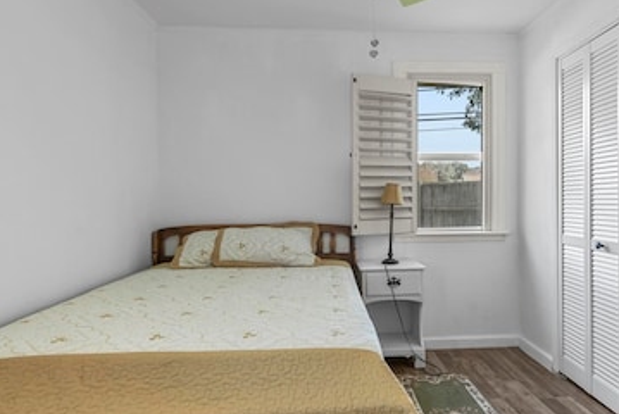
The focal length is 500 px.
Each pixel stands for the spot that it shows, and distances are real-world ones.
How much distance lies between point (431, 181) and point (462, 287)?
861 millimetres

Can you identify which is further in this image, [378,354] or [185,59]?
[185,59]

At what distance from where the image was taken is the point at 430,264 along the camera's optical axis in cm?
382

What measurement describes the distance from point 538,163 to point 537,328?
1.20 metres

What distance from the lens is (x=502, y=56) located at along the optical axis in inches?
149

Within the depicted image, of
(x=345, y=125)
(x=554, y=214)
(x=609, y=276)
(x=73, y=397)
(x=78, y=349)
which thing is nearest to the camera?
(x=73, y=397)

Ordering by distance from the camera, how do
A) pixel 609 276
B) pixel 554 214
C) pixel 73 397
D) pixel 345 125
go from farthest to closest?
pixel 345 125 > pixel 554 214 > pixel 609 276 > pixel 73 397

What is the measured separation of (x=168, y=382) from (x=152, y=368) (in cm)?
8

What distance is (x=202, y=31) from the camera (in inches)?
151

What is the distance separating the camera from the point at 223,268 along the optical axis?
3.37 meters

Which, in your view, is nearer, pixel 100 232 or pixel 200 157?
pixel 100 232

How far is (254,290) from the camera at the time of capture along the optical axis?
2.58m

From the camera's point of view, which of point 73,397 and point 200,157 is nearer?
point 73,397

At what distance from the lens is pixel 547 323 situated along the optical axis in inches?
132

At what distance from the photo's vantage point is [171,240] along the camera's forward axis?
3.83 metres

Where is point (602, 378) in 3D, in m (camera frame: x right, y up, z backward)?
(1.65, -0.96, -2.68)

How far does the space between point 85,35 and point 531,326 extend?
347 cm

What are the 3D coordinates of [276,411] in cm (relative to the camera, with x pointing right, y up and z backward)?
(-8, -55, -138)

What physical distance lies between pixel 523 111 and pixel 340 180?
1519 mm

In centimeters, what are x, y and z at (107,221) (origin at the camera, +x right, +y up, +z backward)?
(-118, -8, -307)

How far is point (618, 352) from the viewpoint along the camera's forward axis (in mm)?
2525

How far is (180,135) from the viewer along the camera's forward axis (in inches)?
152

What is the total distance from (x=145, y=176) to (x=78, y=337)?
1.96 m
